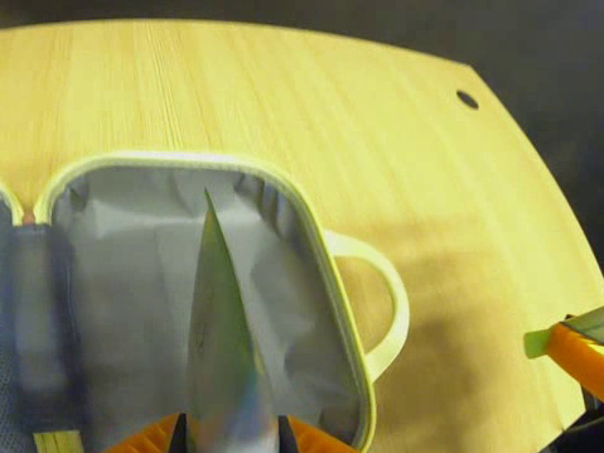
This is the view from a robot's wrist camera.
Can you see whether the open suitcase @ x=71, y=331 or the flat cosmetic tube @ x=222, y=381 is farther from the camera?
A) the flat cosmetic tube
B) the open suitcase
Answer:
B
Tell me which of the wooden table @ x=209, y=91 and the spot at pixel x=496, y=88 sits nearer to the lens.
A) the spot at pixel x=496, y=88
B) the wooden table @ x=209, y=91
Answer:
B
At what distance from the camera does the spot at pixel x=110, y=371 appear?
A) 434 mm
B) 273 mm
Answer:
B
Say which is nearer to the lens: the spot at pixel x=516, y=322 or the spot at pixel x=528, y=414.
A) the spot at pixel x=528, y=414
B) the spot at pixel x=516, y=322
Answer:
A
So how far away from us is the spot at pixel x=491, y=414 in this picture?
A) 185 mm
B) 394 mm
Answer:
B
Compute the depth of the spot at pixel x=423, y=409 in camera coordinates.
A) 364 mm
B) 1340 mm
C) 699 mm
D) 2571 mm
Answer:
A
